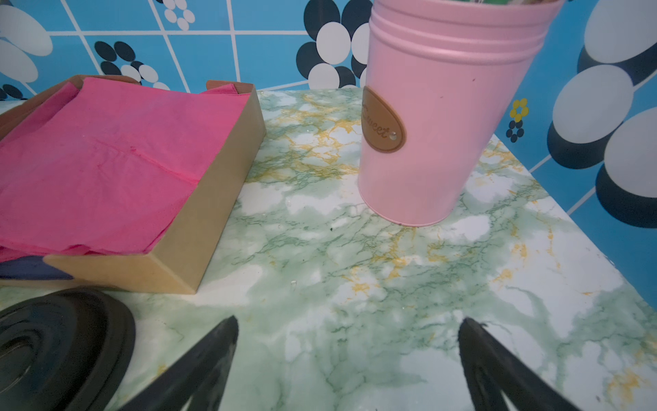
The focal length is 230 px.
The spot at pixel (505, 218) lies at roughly 23.0 centimeters from the camera.
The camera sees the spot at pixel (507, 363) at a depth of 6.7 centimeters.
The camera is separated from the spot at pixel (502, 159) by 29.0 centimeters.
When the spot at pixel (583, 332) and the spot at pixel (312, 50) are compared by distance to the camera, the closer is the spot at pixel (583, 332).
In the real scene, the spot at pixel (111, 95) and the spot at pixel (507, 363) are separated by 38.2 centimeters, point to point.
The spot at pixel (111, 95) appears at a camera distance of 24.9 centimeters.
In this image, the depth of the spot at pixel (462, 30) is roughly 11.8 centimeters.
